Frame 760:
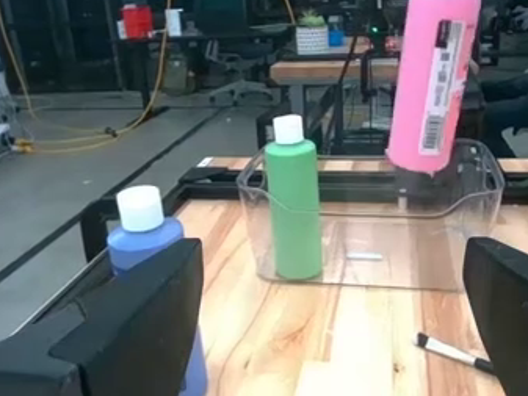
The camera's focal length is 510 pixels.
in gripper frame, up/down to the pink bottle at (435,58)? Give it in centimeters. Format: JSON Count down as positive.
{"down_cm": -0.9}

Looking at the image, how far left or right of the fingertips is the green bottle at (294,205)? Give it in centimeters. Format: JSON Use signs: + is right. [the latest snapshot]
{"right_cm": -1.4}

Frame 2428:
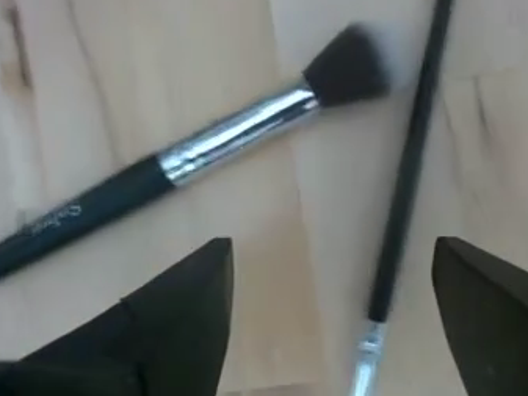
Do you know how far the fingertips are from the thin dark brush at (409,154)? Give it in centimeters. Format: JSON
{"answer_cm": 4.4}

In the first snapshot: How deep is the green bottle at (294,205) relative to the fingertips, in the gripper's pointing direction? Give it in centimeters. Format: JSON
{"answer_cm": 34.7}

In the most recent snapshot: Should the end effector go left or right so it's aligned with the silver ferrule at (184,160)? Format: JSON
{"answer": "left"}

